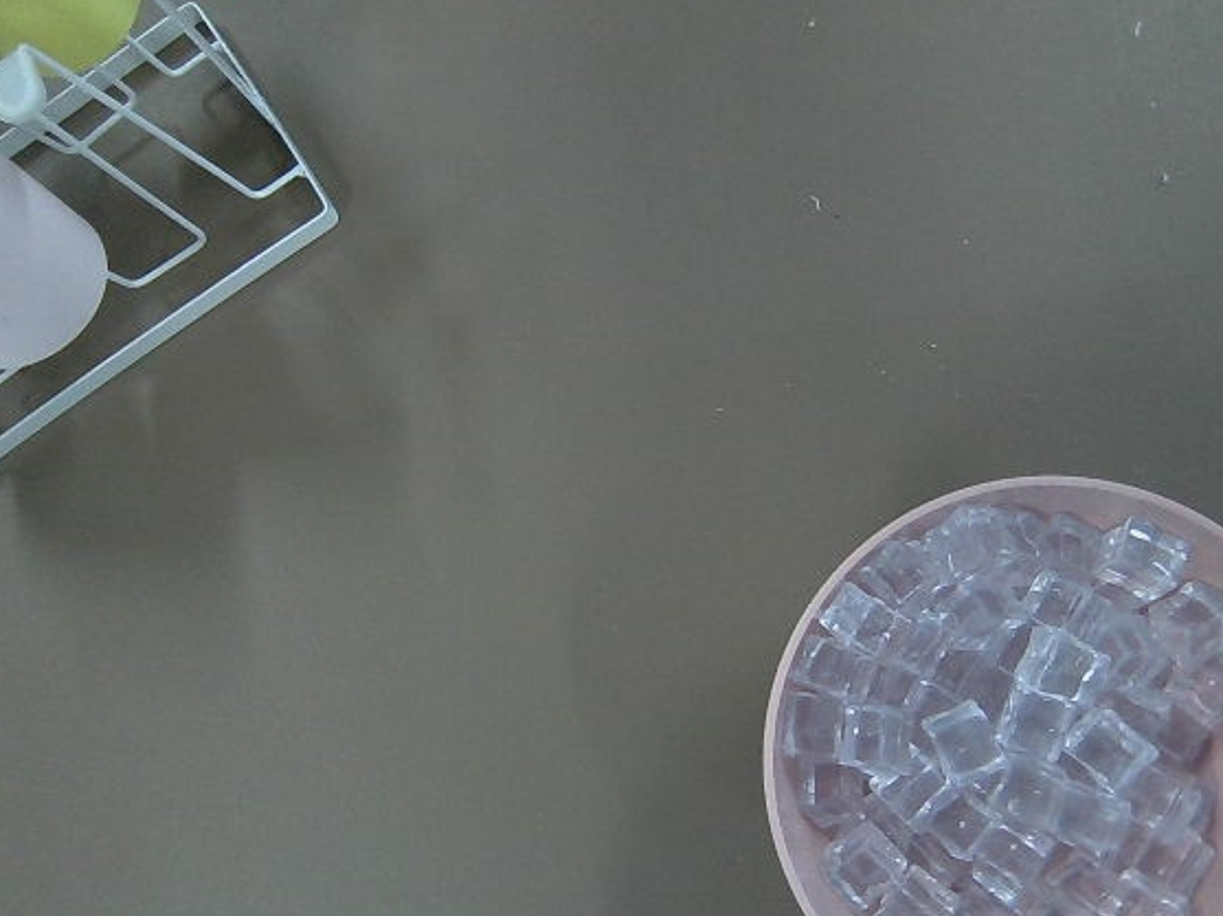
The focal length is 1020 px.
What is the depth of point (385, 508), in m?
0.472
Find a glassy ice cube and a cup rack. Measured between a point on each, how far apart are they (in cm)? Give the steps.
Glassy ice cube: pixel (1140, 556), depth ≈ 36.9 cm
Cup rack: pixel (154, 172), depth ≈ 49.7 cm
Gap across the image ≈ 45.2 cm
Depth gap = 49.7 − 36.9 = 12.8 cm
Distance = √(gap across the image² + depth gap²) = √(45.2² + 12.8²) = 47.0 cm
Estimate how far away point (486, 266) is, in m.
0.479
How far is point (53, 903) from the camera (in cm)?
46.5
